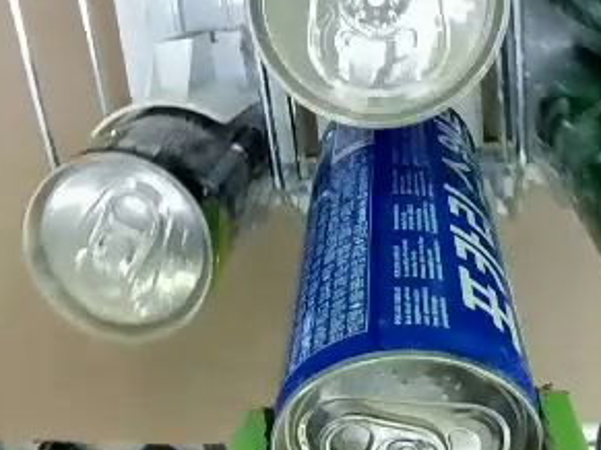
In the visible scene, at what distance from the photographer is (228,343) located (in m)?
0.342

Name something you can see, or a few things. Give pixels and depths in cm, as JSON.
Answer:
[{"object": "blue can", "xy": [403, 356], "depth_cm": 11.9}]

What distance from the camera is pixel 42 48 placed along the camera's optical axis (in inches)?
11.80

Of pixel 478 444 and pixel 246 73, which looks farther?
pixel 246 73

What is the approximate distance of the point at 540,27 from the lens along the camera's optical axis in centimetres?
26.1

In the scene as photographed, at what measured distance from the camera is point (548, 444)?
0.399 feet

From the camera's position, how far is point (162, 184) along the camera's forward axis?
18.2 centimetres

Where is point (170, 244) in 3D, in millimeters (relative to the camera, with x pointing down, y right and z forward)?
(5, -33, 186)

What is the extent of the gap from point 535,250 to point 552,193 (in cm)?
2.7

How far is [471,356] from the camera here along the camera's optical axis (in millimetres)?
118

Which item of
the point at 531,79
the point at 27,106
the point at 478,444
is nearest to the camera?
the point at 478,444

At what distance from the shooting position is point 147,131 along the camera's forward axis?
0.203 meters

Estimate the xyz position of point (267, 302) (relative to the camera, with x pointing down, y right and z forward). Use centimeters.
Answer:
(3.4, -1.5, 33.1)

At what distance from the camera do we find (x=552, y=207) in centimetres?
29.7

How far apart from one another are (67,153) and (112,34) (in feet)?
0.188

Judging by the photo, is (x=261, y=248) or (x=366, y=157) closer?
(x=366, y=157)

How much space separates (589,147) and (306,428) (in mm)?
112

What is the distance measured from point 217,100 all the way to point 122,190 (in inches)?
2.99
